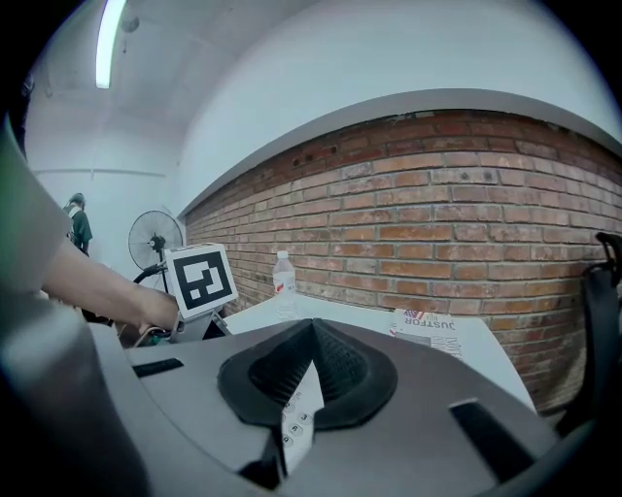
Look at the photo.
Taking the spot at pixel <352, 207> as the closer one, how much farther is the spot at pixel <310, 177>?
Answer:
In this image, the spot at pixel <310, 177> is behind the spot at pixel <352, 207> by roughly 3.4 inches.
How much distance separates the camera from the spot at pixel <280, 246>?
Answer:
In camera coordinates, the spot at pixel <280, 246> has a depth of 28.6 inches.
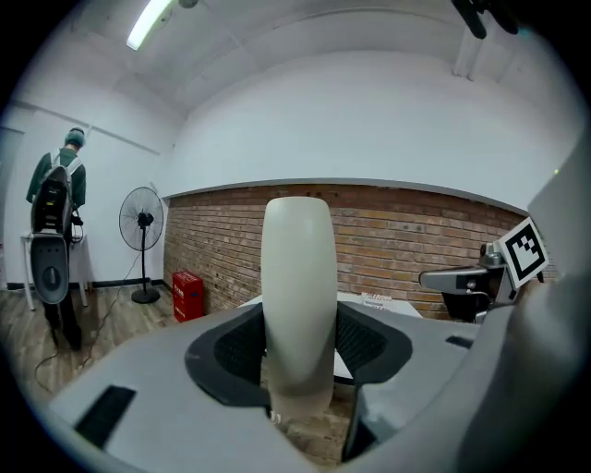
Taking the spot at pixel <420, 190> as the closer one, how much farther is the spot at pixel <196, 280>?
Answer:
In this image, the spot at pixel <196, 280> is behind the spot at pixel <420, 190> by roughly 17.8 inches.
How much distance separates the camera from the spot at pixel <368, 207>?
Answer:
In camera coordinates, the spot at pixel <368, 207> has a depth of 31.7 inches.
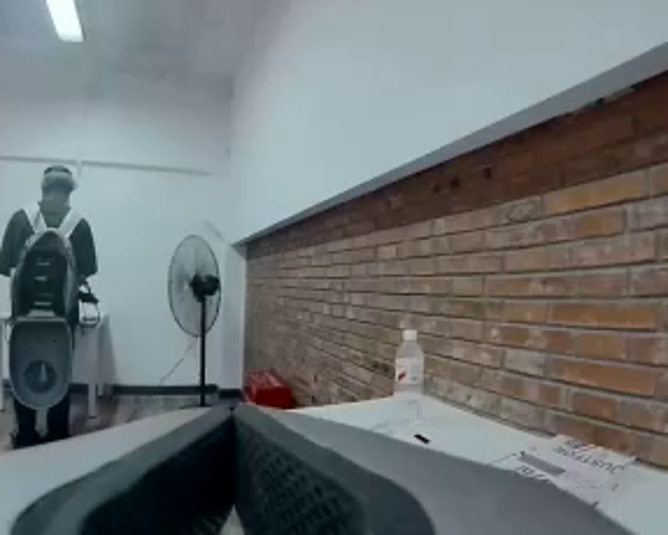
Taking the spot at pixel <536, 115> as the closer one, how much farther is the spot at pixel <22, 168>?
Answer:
In this image, the spot at pixel <22, 168> is behind the spot at pixel <536, 115> by roughly 63.9 inches.
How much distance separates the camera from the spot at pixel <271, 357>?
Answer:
In camera coordinates, the spot at pixel <271, 357> has a depth of 95.0 inches.
